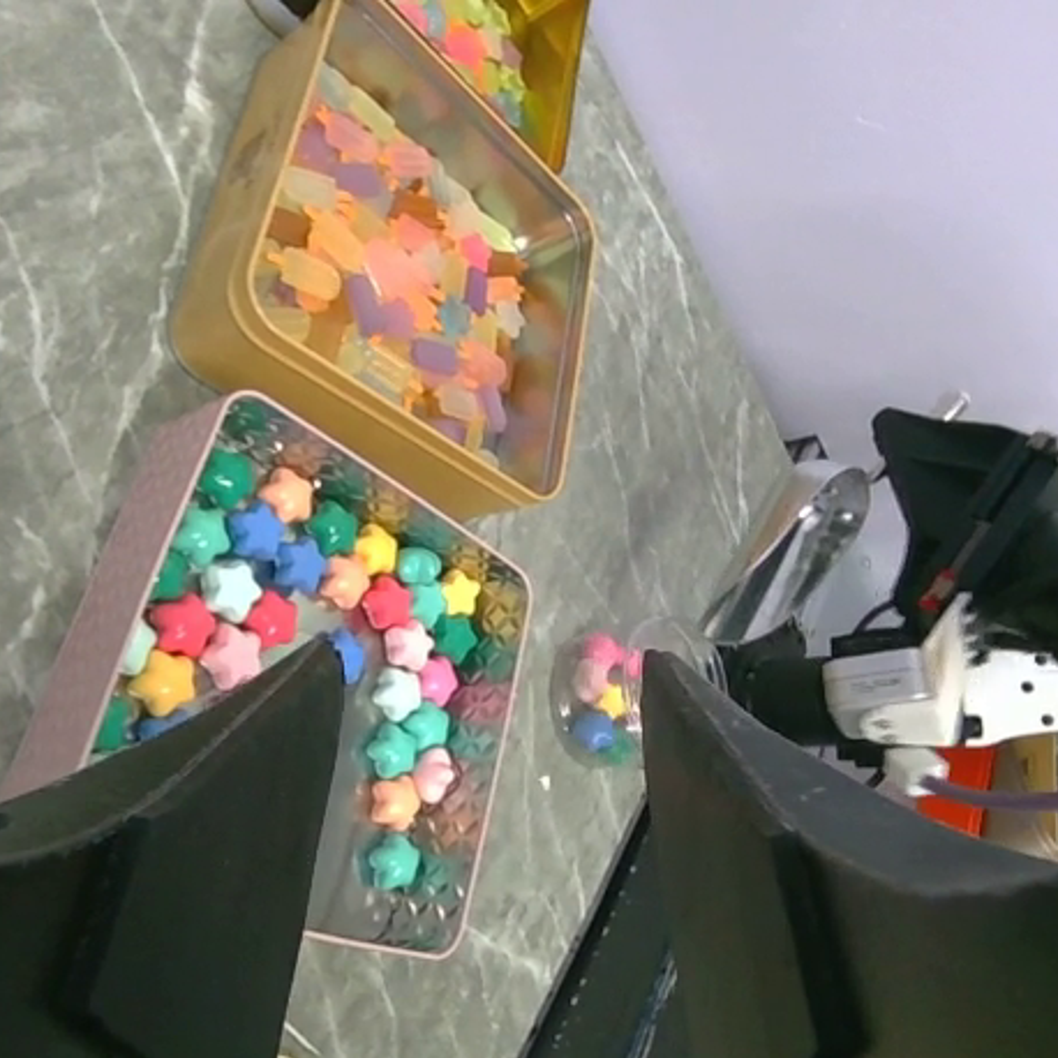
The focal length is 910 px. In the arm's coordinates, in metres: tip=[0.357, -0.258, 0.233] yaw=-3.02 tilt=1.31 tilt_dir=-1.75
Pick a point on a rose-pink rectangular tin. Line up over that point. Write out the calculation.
Rose-pink rectangular tin: pixel (63, 694)
Spot straight below the gripper: (28, 737)
Error right in the image ≈ 0.007 m
Error up in the image ≈ 0.014 m
Image right, in the arm's axes = (cos(yaw), sin(yaw)) = (cos(-3.02), sin(-3.02)) = (-0.993, -0.121)
Image up, in the arm's axes = (-sin(yaw), cos(yaw)) = (0.121, -0.993)
Move = error right × image right + error up × image up = 0.007 × (-0.993, -0.121) + 0.014 × (0.121, -0.993) = (-0.005, -0.015) m
Goal = tip + move = (0.357, -0.258) + (-0.005, -0.015) = (0.352, -0.273) m
Distance to move = √((-0.005)² + (-0.015)²) = 0.016 m
Lined up before the move (within 0.02 m)? 0.016 < 0.02, so yes
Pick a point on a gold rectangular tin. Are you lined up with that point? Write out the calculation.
Gold rectangular tin: pixel (229, 301)
Spot straight below the gripper: (28, 737)
Error right in the image ≈ 0.032 m
Error up in the image ≈ 0.157 m
Image right, in the arm's axes = (cos(yaw), sin(yaw)) = (cos(-3.02), sin(-3.02)) = (-0.993, -0.121)
Image up, in the arm's axes = (-sin(yaw), cos(yaw)) = (0.121, -0.993)
Move = error right × image right + error up × image up = 0.032 × (-0.993, -0.121) + 0.157 × (0.121, -0.993) = (-0.013, -0.160) m
Goal = tip + move = (0.357, -0.258) + (-0.013, -0.160) = (0.344, -0.418) m
Distance to move = √((-0.013)² + (-0.160)²) = 0.161 m
Lined up (within 0.02 m)? 0.161 ≥ 0.02, so no
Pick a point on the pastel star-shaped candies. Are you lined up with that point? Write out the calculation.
Pastel star-shaped candies: pixel (345, 578)
Spot straight below the gripper: (28, 737)
Error right in the image ≈ 0.114 m
Error up in the image ≈ 0.076 m
Image right, in the arm's axes = (cos(yaw), sin(yaw)) = (cos(-3.02), sin(-3.02)) = (-0.993, -0.121)
Image up, in the arm's axes = (-sin(yaw), cos(yaw)) = (0.121, -0.993)
Move = error right × image right + error up × image up = 0.114 × (-0.993, -0.121) + 0.076 × (0.121, -0.993) = (-0.104, -0.089) m
Goal = tip + move = (0.357, -0.258) + (-0.104, -0.089) = (0.253, -0.347) m
Distance to move = √((-0.104)² + (-0.089)²) = 0.137 m
Lined up (within 0.02 m)? 0.137 ≥ 0.02, so no
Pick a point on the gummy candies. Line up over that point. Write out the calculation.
Gummy candies: pixel (403, 255)
Spot straight below the gripper: (28, 737)
Error right in the image ≈ 0.132 m
Error up in the image ≈ 0.244 m
Image right, in the arm's axes = (cos(yaw), sin(yaw)) = (cos(-3.02), sin(-3.02)) = (-0.993, -0.121)
Image up, in the arm's axes = (-sin(yaw), cos(yaw)) = (0.121, -0.993)
Move = error right × image right + error up × image up = 0.132 × (-0.993, -0.121) + 0.244 × (0.121, -0.993) = (-0.102, -0.258) m
Goal = tip + move = (0.357, -0.258) + (-0.102, -0.258) = (0.255, -0.516) m
Distance to move = √((-0.102)² + (-0.258)²) = 0.277 m
Lined up before the move (within 0.02 m)? 0.277 ≥ 0.02, so no
